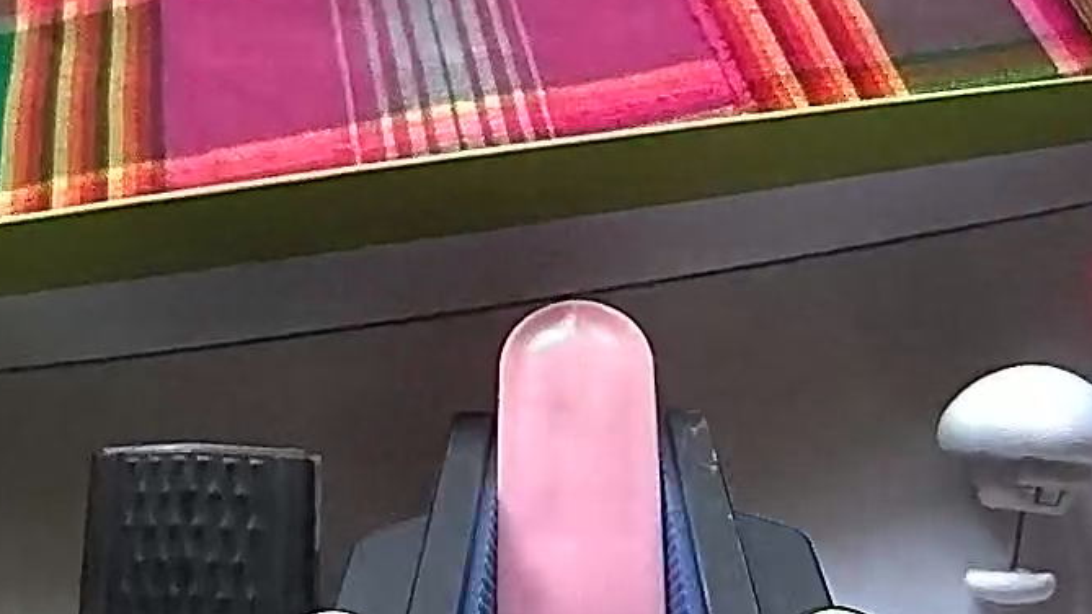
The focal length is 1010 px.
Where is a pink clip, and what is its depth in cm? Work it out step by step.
Location: (580, 546)
Edge pixels: (496, 514), (659, 510)
Apparent size = √((659 − 496)² + (514 − 510)²) = 163 px
Actual size ≈ 1.7 cm
Distance = focal length × actual size / apparent size = 1010 × 1.7 / 163 = 10.5 cm
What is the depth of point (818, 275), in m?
0.147
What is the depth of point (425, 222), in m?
0.121
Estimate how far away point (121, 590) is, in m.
0.094
